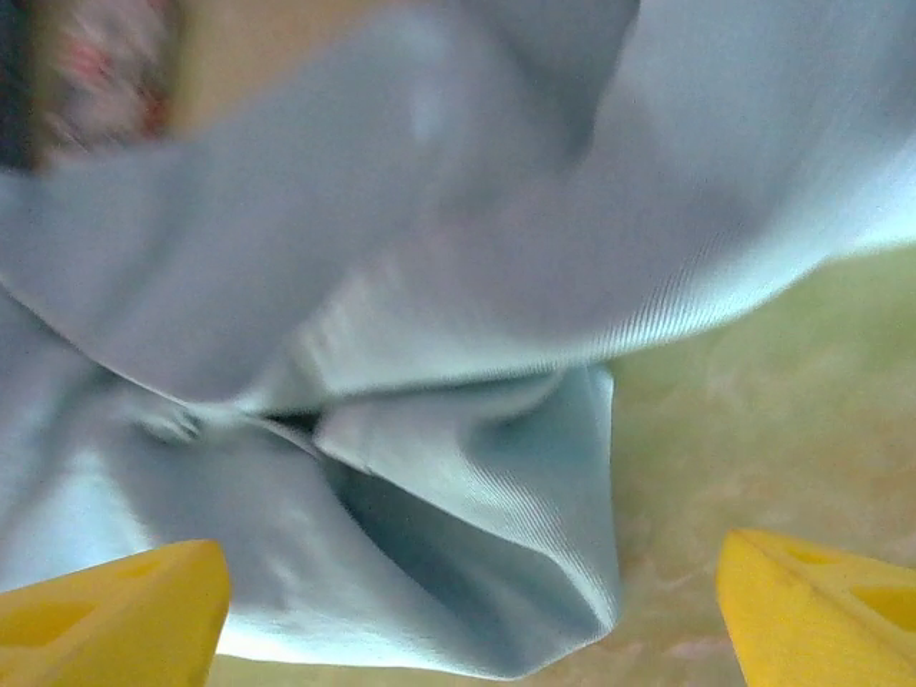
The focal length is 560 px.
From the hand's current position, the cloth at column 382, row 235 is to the left.
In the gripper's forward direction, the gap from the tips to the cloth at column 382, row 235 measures twenty-two centimetres.
